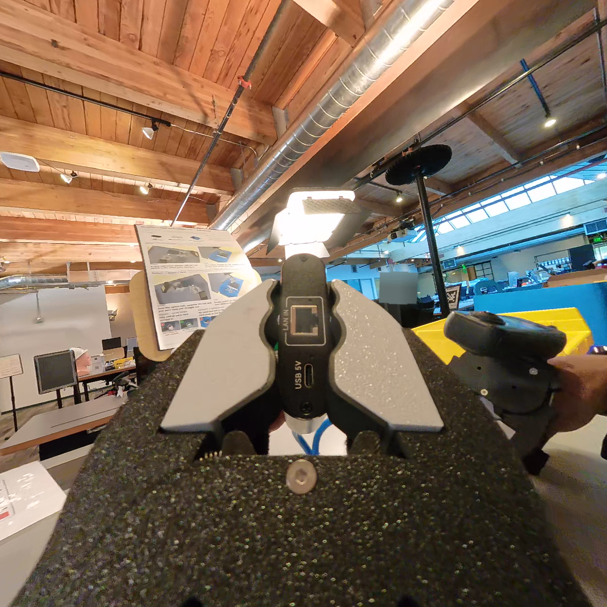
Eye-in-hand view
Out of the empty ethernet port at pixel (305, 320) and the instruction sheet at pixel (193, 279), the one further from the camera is the instruction sheet.
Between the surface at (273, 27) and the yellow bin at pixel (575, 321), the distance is 2.24 meters.
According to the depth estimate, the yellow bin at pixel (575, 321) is 0.55 meters from the camera.
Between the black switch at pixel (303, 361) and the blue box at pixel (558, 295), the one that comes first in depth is the black switch.
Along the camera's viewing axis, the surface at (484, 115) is 3.61 meters out.
